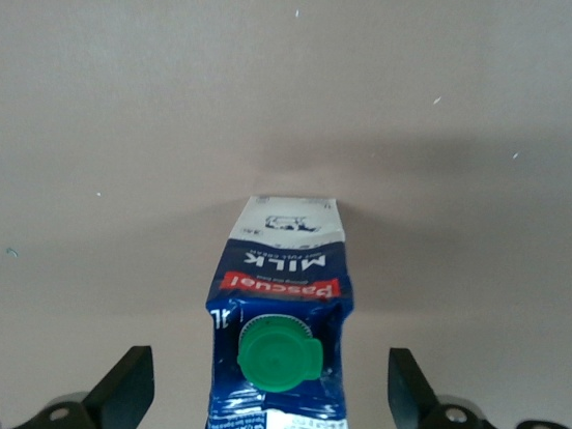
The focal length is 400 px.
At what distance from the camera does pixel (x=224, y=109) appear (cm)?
33.5
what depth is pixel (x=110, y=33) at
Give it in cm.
32.2
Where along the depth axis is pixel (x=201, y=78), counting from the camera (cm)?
32.8
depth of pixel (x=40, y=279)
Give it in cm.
38.8
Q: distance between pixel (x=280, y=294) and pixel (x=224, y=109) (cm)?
20.1
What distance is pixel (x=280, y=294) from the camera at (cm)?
18.4
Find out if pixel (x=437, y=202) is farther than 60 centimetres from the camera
nope
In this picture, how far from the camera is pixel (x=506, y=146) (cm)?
33.2
